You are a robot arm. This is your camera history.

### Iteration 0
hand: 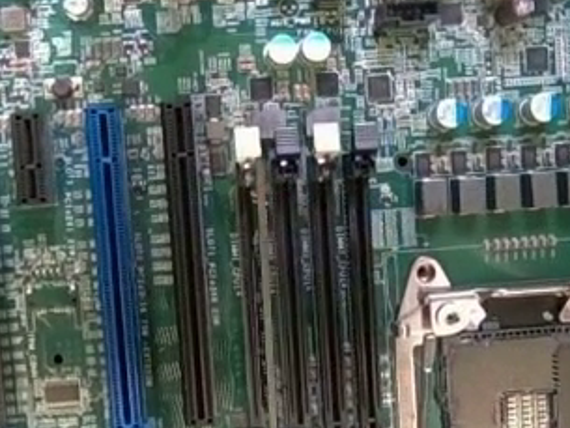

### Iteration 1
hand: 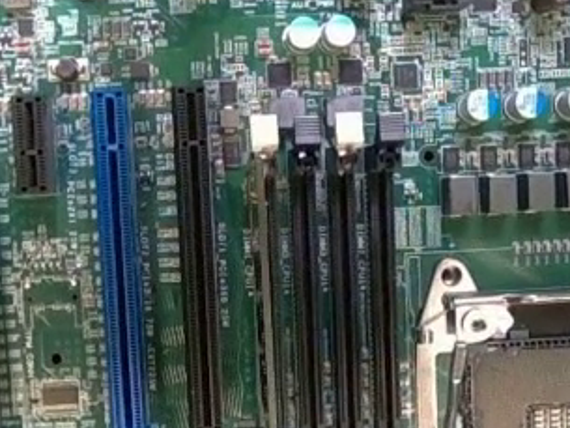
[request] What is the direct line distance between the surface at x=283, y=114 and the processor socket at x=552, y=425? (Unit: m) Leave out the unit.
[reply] 0.113
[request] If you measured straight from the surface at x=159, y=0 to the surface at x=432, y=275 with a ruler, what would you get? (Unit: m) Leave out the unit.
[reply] 0.104
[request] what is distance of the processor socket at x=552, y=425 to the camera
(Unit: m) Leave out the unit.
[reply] 0.208
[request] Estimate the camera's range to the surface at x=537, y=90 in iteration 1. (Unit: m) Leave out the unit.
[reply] 0.198
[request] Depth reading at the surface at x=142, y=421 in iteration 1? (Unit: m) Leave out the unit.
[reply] 0.188
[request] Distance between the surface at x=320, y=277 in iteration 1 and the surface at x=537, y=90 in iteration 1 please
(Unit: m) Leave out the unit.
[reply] 0.074
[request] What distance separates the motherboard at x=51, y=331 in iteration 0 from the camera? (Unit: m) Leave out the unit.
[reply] 0.206
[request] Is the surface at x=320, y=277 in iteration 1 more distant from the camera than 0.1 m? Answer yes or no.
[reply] Yes
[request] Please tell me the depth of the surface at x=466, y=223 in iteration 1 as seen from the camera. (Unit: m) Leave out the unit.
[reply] 0.205
